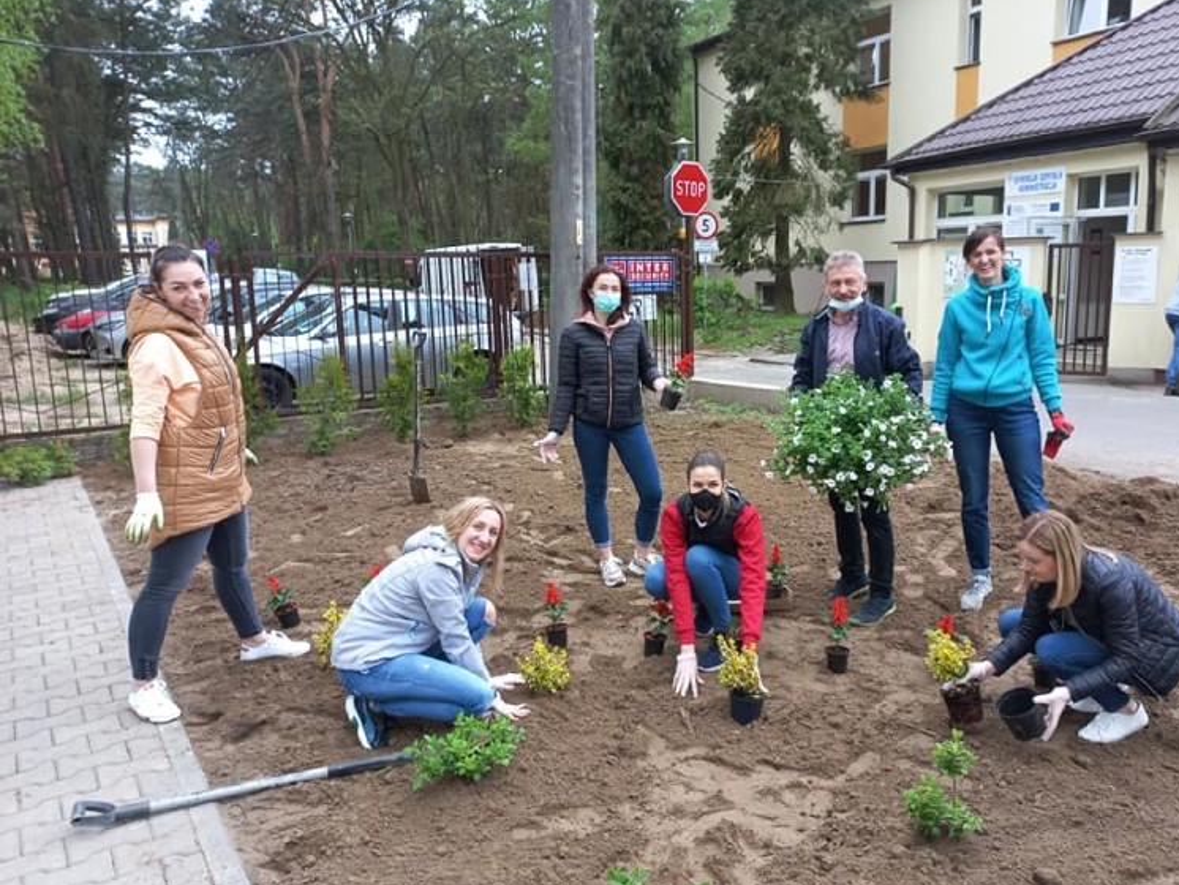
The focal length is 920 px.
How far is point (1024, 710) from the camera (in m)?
3.266
